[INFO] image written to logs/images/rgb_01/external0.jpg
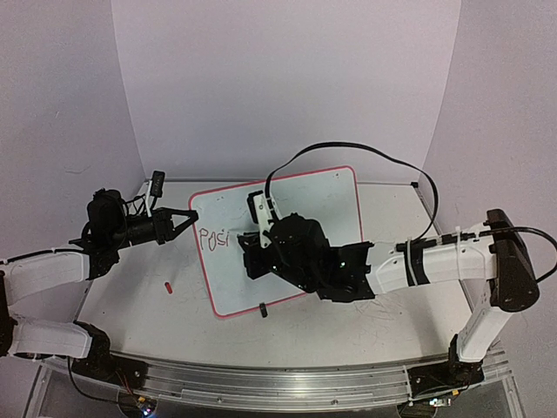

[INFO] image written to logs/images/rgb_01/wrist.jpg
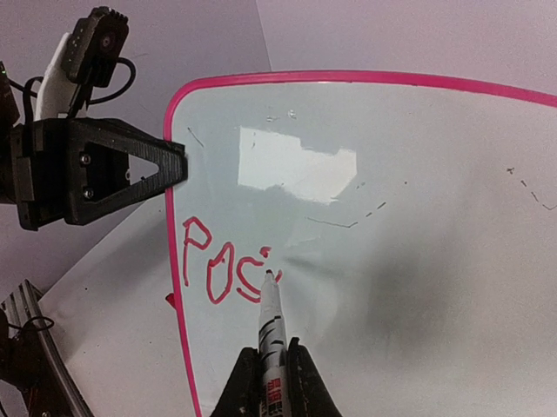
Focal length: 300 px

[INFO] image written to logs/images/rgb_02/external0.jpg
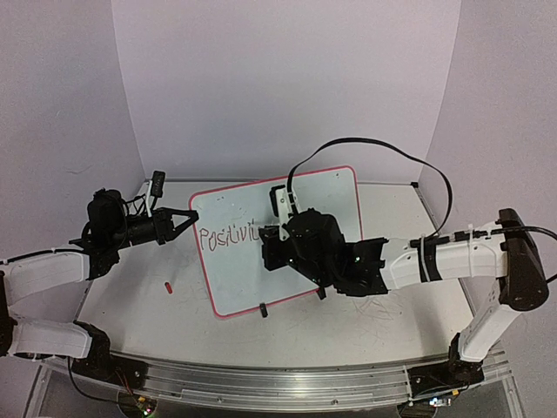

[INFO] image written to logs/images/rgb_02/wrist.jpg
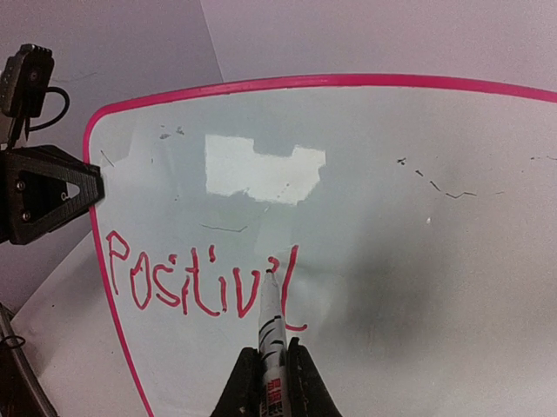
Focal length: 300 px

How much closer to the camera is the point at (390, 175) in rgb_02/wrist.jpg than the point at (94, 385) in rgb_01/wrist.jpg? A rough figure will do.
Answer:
170 millimeters.
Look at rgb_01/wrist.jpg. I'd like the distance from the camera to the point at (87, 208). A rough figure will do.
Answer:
163 millimeters.
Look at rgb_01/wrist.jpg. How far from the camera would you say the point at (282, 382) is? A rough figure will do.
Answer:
71 millimeters.
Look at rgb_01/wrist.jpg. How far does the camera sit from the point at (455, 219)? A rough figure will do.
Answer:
126 millimeters.
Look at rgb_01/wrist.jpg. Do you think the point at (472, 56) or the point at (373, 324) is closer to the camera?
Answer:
The point at (373, 324).
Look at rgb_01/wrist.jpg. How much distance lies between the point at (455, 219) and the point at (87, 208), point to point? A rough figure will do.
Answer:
207 millimeters.
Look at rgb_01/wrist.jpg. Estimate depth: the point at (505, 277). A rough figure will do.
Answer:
120 millimeters.
